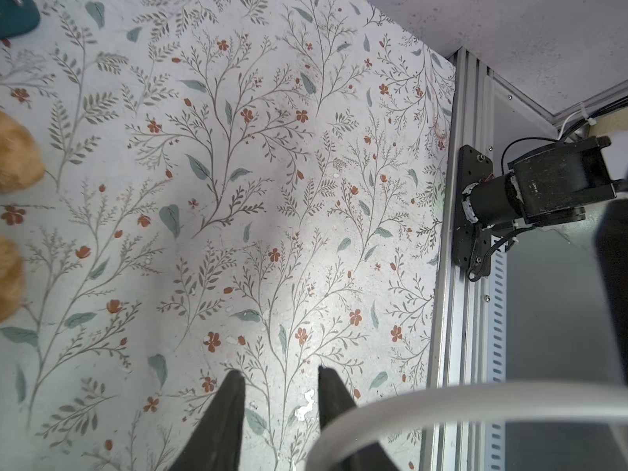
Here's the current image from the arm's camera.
Estimate how far from the lens the point at (382, 300) is. (Unit: centimetres) Answer in JSON.
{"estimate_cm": 34.3}
Can you tell if the point at (455, 313) is closer to the camera than the point at (94, 230)? Answer in JSON.
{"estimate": false}
Range to the point at (360, 380) (centimetres)? Answer in JSON.
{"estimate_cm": 30.8}
Pick the nearer of the point at (59, 65) and the point at (470, 284). Answer in JSON.
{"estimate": "point at (59, 65)"}
